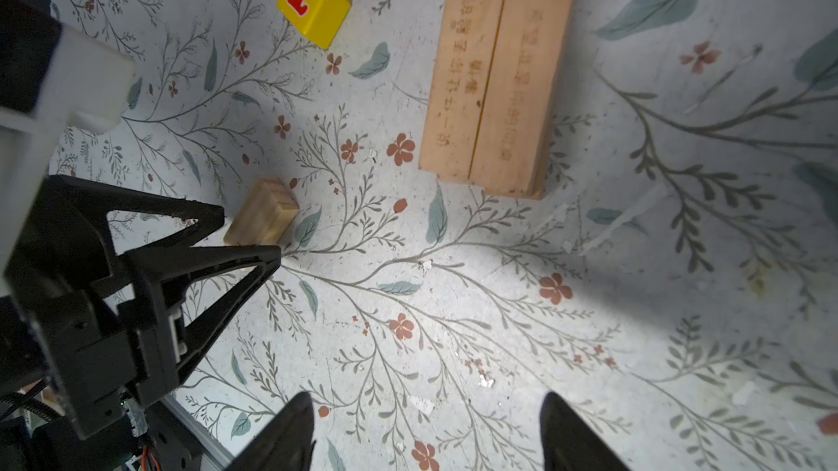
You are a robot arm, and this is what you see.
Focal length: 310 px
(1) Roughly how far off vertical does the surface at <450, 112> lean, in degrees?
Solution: 89 degrees.
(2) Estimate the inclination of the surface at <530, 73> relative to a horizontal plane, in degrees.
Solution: 0 degrees.
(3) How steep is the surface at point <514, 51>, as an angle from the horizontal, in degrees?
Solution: 1 degree.
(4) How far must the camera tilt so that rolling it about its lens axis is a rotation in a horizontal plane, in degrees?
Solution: 27 degrees.
